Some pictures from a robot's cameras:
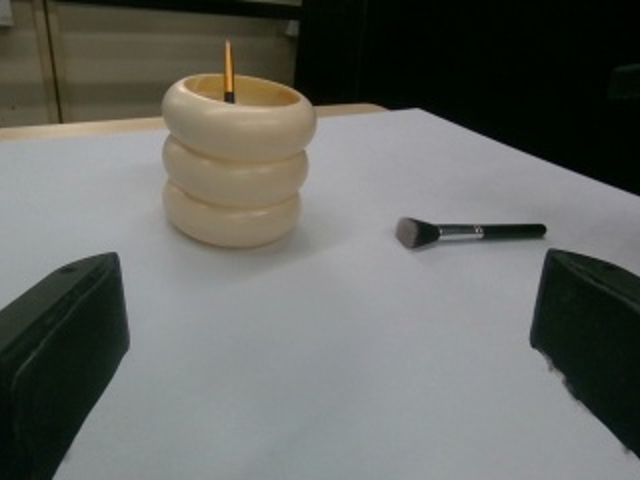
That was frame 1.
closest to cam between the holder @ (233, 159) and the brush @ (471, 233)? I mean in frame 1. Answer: holder
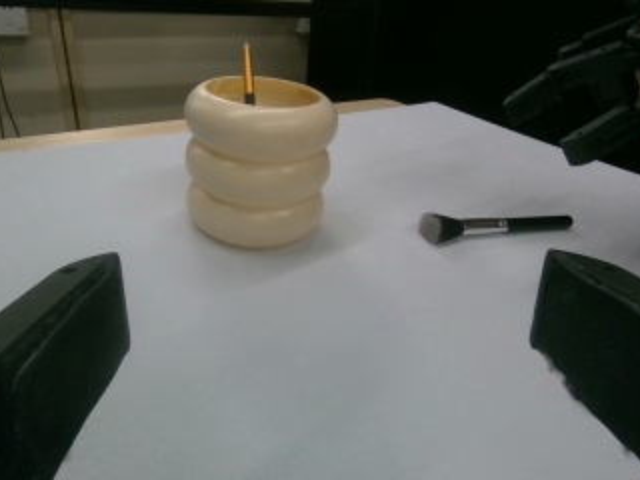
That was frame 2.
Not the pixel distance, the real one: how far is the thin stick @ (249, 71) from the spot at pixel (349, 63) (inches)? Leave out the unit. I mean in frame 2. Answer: 52.4
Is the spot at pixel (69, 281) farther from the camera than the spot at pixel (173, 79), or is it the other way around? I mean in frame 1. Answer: spot at pixel (173, 79)
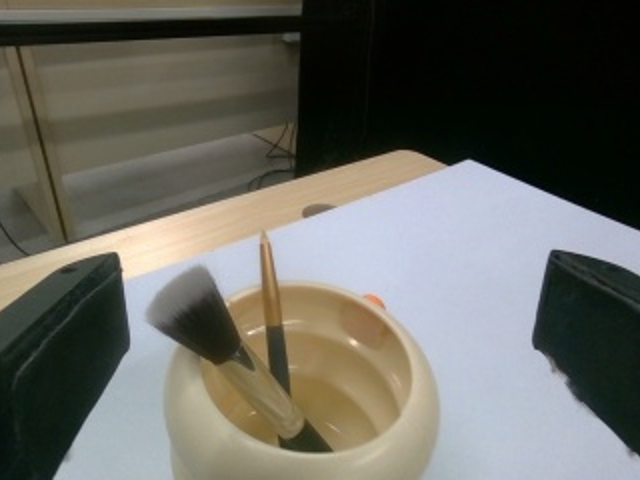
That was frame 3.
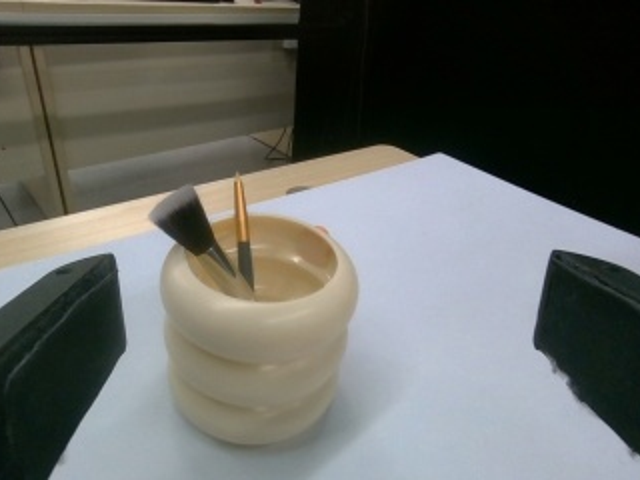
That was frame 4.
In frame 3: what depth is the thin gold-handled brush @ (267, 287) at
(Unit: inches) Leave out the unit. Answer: 7.1
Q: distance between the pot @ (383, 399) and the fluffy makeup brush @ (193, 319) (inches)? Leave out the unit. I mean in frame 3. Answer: 3.9
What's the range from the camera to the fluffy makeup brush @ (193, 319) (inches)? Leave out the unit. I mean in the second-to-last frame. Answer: 5.4
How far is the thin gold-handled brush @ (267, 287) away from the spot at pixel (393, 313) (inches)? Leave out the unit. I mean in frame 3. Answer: 6.8
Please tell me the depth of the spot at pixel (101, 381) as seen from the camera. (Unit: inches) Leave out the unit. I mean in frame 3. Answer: 3.0
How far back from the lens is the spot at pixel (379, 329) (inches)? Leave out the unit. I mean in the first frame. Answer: 10.3
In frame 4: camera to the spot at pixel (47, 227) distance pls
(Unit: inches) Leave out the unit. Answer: 16.2
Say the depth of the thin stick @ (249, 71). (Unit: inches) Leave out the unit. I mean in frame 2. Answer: 12.2
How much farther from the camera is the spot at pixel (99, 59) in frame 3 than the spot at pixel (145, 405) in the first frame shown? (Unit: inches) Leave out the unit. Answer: 41.3
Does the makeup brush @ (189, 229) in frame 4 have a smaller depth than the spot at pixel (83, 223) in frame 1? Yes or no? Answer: yes
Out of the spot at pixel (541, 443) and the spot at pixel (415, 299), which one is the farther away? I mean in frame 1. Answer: spot at pixel (415, 299)
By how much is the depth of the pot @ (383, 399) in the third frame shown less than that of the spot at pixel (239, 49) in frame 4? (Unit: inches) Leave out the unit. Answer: 56.6
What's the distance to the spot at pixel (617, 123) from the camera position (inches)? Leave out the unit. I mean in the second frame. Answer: 11.4
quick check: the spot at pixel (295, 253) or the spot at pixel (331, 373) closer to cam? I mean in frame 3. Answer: spot at pixel (331, 373)
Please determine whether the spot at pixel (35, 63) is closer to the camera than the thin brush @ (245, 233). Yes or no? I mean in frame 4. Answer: no
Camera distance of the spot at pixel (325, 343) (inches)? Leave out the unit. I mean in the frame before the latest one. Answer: 8.0
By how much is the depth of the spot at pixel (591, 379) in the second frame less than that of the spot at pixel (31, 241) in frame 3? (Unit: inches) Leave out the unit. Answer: 51.1
